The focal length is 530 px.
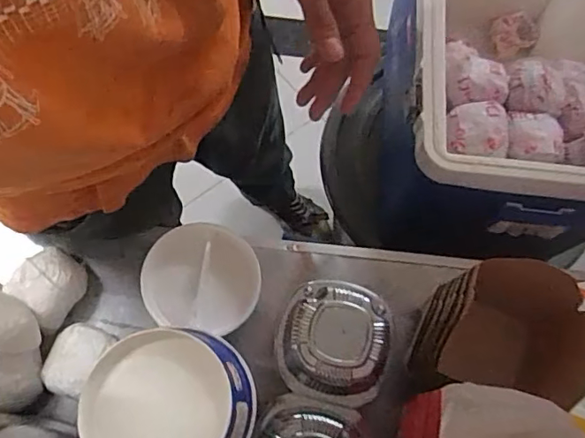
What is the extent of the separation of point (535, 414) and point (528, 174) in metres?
0.28

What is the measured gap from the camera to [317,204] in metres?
1.52

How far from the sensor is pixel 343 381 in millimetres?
537

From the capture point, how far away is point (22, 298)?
1.918ft

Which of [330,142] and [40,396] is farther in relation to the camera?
[330,142]

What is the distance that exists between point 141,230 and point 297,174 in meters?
0.90

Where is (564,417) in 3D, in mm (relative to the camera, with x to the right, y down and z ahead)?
(198, 145, 390)

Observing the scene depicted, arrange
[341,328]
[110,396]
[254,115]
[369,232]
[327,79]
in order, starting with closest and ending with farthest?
[110,396]
[327,79]
[341,328]
[254,115]
[369,232]

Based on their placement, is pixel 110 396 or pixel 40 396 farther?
pixel 40 396

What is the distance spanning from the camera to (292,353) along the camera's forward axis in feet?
1.83

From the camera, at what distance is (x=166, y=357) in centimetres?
38.7

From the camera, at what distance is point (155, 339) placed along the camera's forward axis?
1.287ft

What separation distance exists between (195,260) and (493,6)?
79.7 cm

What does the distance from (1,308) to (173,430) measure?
0.30 metres

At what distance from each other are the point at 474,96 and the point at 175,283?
41.7 centimetres

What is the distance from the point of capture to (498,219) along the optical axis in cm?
66.0

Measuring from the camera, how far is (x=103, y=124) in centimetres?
37.1

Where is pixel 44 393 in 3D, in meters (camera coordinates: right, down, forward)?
(-0.262, 0.184, 0.564)

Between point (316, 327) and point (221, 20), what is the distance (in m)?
0.32

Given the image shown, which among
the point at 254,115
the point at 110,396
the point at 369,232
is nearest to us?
the point at 110,396

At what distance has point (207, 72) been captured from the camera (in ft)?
1.54

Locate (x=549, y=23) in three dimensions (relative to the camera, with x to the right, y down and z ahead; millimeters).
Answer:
(452, -345, 940)
